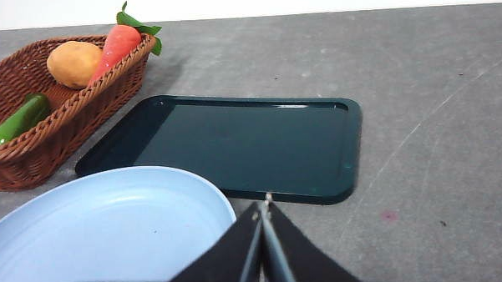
Q: What's the straight-line gap from fingertip to the dark tray @ (231, 144)?
A: 26.1 cm
Q: Do you need to move left to be aligned with the blue plate @ (106, 232)?
A: Yes
Q: find the forward offset of the blue plate @ (106, 232) from the fingertips along the approach axis
A: 14.7 cm
